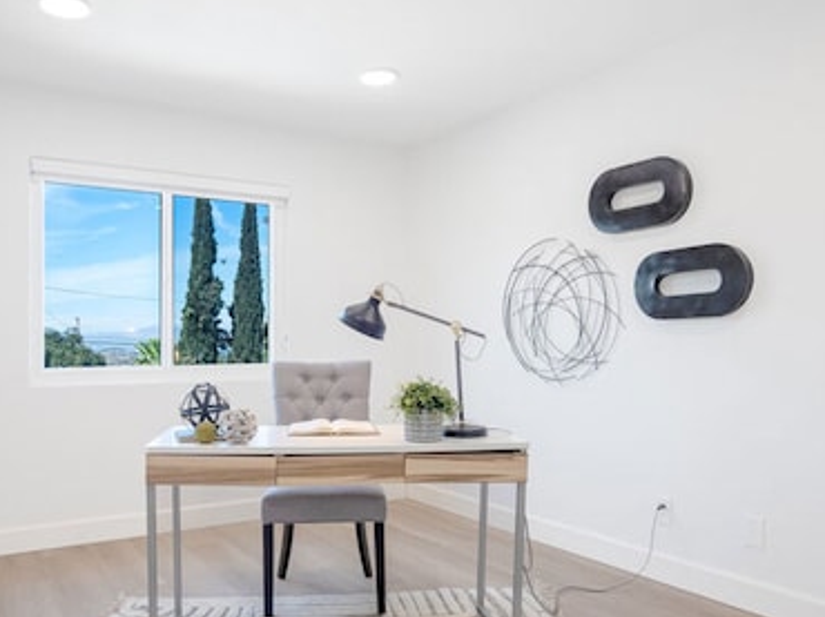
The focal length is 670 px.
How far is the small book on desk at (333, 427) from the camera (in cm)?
242.2
